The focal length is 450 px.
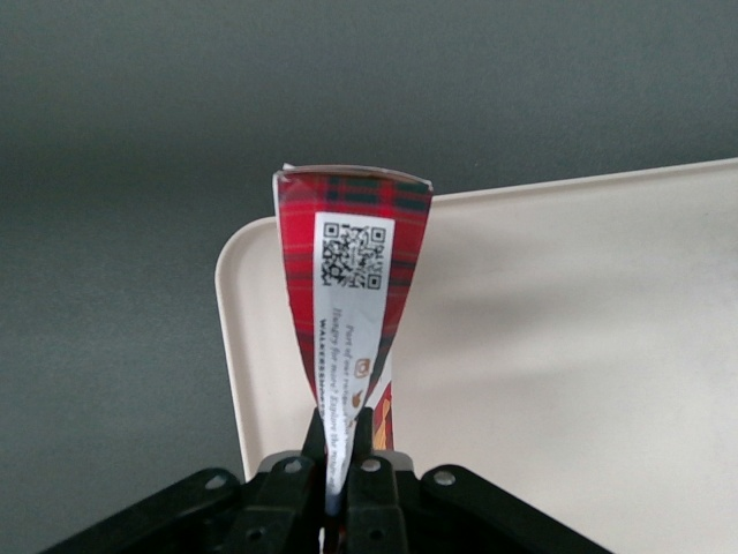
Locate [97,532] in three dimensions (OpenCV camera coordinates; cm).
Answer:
(-5.7, 5.2, 9.2)

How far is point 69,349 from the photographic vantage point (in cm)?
24.7

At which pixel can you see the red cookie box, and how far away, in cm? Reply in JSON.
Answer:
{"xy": [352, 289], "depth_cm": 10.8}

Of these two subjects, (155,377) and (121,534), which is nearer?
(121,534)

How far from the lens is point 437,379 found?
0.268 metres

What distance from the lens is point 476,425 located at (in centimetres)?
27.1

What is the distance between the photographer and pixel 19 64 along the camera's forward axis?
0.246 m

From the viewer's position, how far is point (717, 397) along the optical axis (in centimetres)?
28.9

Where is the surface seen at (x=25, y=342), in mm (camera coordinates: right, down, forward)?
(-191, 33, 245)

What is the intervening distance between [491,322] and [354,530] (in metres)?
0.203

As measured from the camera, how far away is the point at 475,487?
105mm

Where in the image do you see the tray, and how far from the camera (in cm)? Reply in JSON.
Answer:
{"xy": [578, 335], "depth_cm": 27.9}

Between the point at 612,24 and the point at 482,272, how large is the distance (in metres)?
0.180

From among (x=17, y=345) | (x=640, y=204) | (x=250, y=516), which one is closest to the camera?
(x=250, y=516)

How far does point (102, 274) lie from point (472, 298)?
0.214 m

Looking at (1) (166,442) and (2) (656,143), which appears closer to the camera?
(1) (166,442)

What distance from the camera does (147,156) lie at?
0.252 metres

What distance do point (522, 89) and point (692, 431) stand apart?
244mm

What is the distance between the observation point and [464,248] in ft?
0.888
